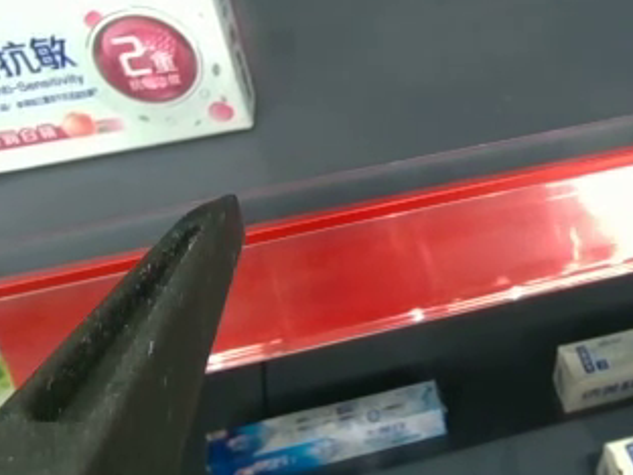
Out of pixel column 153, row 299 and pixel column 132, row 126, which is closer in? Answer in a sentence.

That's pixel column 153, row 299.

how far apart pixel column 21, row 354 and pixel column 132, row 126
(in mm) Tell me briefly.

About 75 mm, straight-line.

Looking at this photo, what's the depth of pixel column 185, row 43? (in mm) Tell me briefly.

About 206 mm.

